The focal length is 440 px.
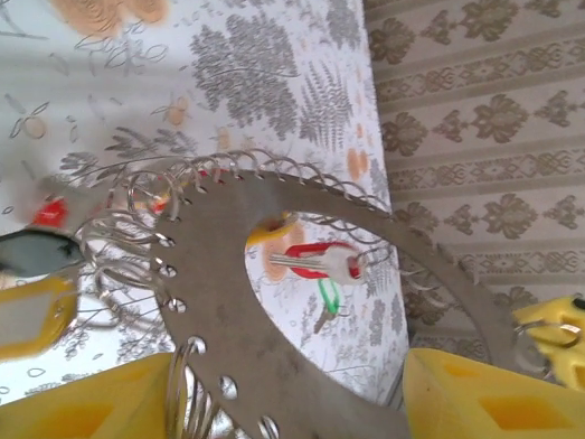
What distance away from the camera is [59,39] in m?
0.20

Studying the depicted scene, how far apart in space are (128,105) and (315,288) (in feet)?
0.81

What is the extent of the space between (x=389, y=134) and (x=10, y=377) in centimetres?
61.4

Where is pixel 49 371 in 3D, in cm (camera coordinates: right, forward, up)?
(-10.2, 18.2, -6.4)

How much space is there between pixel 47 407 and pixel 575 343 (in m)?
0.18

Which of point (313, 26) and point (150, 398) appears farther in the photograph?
point (313, 26)

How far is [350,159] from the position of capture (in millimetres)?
519

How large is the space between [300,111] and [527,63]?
0.37 m

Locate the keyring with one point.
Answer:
[219, 277]

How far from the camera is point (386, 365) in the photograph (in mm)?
583

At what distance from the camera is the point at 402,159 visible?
68.6cm

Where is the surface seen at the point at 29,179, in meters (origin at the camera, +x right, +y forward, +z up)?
(-0.110, 0.180, 0.017)

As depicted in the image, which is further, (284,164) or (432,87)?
(432,87)

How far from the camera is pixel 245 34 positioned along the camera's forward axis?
0.34m

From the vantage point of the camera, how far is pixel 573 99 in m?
0.57

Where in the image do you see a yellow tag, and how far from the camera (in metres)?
(9, 320), 0.148 metres

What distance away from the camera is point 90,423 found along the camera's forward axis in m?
0.07

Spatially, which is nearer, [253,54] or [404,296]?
[253,54]

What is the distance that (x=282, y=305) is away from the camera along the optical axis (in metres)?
0.35
